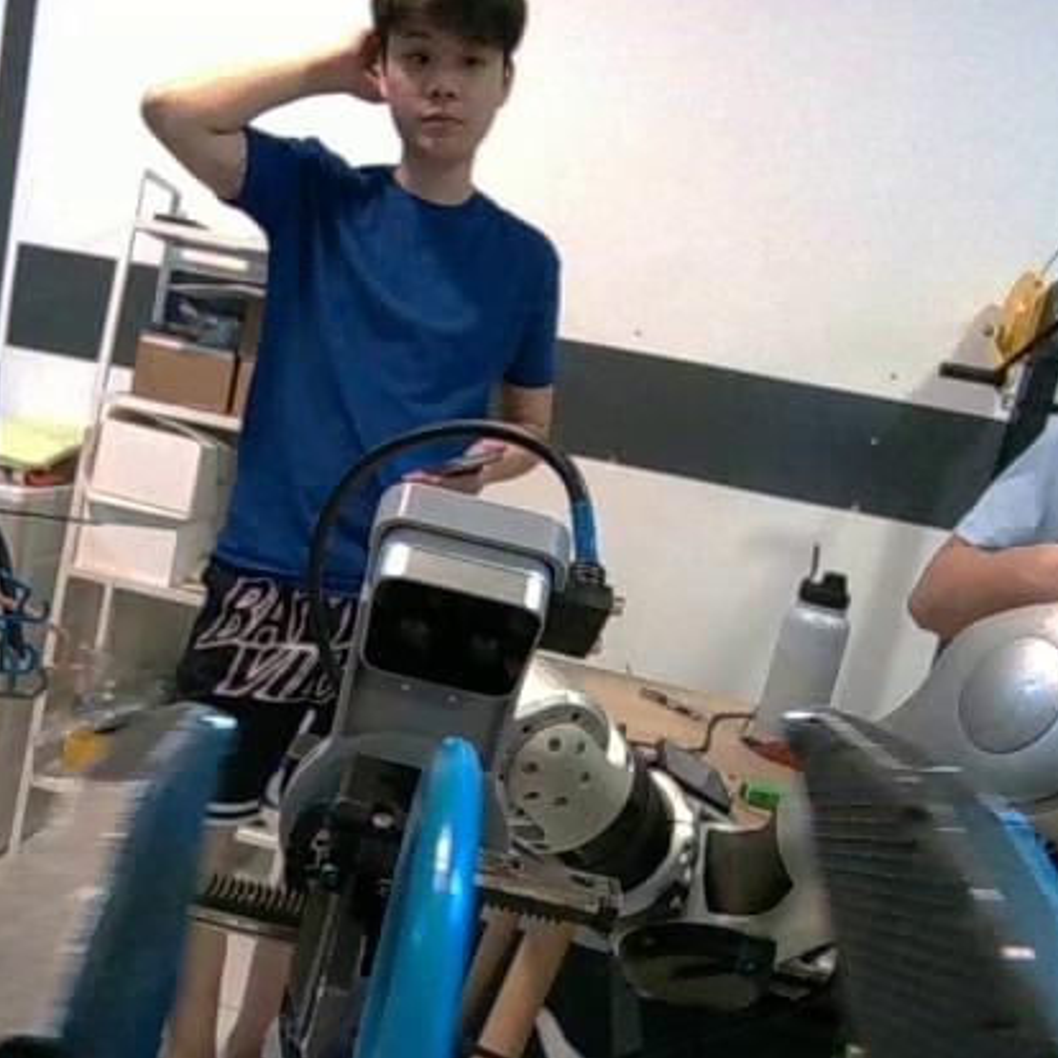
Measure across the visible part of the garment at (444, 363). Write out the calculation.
Physical size ≈ 36.1 cm
Opposite edges: (258, 354), (549, 369)
Apparent size = sqrt((549 - 258)^2 + (369 - 354)^2) = 291 px
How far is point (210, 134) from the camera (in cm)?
109.7
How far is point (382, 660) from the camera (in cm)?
27.2
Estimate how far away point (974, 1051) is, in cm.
7.4
